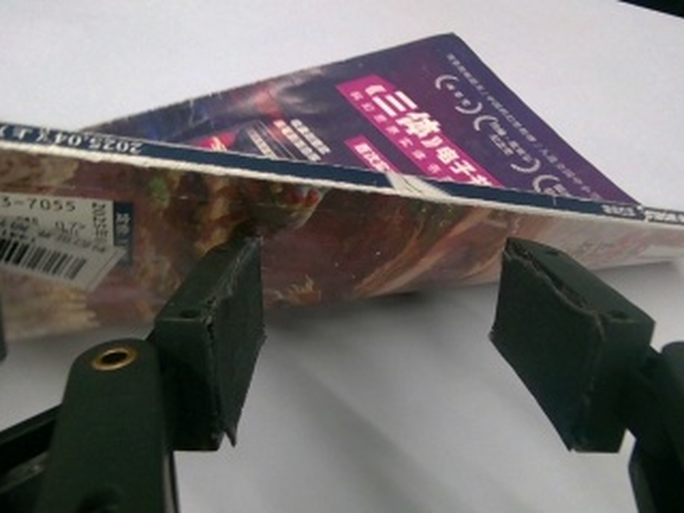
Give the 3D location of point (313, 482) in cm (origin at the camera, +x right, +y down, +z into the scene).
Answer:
(-0.8, 6.4, 13.1)

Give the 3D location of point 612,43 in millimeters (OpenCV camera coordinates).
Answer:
(172, -136, 293)

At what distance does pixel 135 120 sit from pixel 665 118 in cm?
27.1

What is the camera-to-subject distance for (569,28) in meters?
0.305

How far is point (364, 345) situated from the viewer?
158mm

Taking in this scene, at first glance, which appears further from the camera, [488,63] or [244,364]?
[488,63]

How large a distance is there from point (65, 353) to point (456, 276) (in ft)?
0.428

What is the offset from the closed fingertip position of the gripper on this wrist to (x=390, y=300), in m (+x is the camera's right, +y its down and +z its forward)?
(0.008, 0.009, 0.056)

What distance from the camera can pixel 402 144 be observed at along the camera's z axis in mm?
212

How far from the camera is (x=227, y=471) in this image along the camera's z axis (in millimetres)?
131

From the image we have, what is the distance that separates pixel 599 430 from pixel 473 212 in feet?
0.157

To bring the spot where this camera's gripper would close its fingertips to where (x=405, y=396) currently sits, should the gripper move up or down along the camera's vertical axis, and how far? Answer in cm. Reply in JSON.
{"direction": "down", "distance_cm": 3.8}

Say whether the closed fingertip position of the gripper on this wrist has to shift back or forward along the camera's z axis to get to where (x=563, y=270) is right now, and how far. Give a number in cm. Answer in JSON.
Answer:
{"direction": "back", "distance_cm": 2.6}

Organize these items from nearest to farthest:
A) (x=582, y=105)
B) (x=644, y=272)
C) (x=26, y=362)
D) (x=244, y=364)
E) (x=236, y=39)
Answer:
(x=244, y=364) < (x=26, y=362) < (x=644, y=272) < (x=582, y=105) < (x=236, y=39)

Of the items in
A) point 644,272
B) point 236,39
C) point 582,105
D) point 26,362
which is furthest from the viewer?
point 236,39

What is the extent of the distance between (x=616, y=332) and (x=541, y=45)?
276 millimetres

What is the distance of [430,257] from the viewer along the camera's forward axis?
122 mm

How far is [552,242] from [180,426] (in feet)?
0.353

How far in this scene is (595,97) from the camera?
25.4cm

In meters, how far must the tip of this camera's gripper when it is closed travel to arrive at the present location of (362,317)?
0.054

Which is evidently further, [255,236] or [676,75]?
[676,75]

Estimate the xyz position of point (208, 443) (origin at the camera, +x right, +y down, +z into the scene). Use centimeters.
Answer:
(-2.1, 3.0, 7.3)

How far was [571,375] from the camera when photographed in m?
0.078

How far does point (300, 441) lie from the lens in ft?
0.451

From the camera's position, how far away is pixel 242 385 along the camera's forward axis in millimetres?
83

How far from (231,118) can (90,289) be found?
14.4 cm
